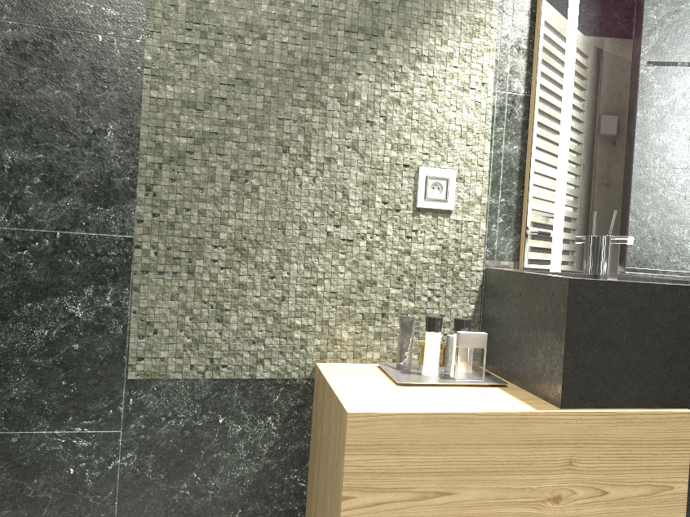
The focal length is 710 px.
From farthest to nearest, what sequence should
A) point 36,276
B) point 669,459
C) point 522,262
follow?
point 522,262 → point 36,276 → point 669,459

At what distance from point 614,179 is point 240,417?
4.66ft

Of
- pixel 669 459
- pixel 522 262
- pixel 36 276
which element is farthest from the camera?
pixel 522 262

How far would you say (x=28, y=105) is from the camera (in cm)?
209

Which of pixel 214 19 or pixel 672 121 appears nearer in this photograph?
pixel 214 19

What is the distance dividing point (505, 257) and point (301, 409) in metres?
0.80

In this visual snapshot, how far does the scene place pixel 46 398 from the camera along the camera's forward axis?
2119mm

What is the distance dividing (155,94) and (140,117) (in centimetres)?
8

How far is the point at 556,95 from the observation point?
7.42 ft

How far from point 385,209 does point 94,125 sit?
0.84 m

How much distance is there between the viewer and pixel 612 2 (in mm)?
2280

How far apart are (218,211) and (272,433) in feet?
2.23

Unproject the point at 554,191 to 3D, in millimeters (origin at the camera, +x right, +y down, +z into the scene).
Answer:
(684, -222, 2270)

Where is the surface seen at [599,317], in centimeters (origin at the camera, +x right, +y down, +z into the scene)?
(63, 15, 169)

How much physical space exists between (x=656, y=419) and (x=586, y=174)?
90 centimetres

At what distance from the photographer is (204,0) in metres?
2.14

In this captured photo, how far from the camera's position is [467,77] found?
7.42ft

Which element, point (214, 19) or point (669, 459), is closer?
point (669, 459)

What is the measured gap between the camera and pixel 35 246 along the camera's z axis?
2.10 m

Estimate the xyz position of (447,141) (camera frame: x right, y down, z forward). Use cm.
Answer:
(33, -37, 226)

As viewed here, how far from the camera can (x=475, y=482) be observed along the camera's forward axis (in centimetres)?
163

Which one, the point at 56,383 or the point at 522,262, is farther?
the point at 522,262

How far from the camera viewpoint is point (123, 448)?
2.15 m
